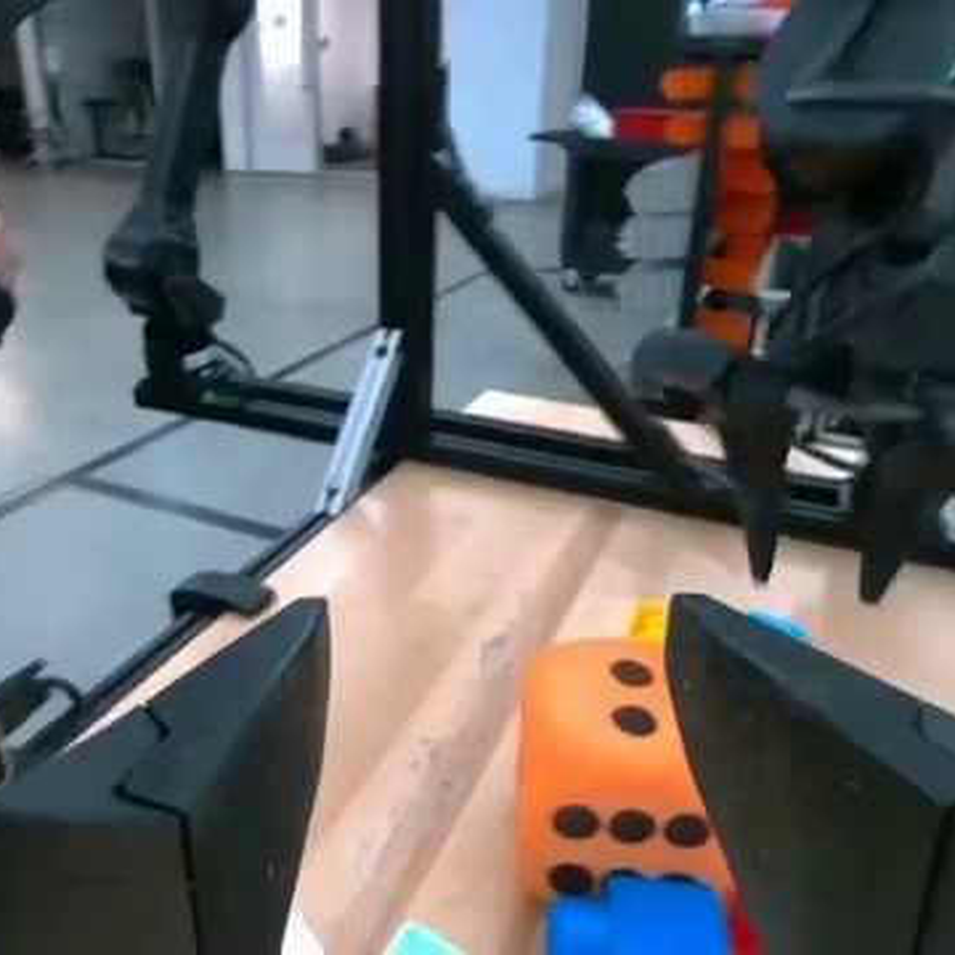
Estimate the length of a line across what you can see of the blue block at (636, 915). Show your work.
Physical size ≈ 5.9 cm
Edges: (550, 915), (722, 915)
Size in the image = 722 − 550 = 172 px
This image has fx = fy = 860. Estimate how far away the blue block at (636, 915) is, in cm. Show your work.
Depth = focal length × physical size ÷ size in the image = 860 × 5.9 ÷ 172 = 29.5 cm
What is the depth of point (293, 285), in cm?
406.0
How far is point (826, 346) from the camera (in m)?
0.331
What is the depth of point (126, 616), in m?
1.875
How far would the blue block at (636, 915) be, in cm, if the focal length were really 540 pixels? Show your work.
Depth = focal length × physical size ÷ size in the image = 540 × 5.9 ÷ 172 = 18.5 cm
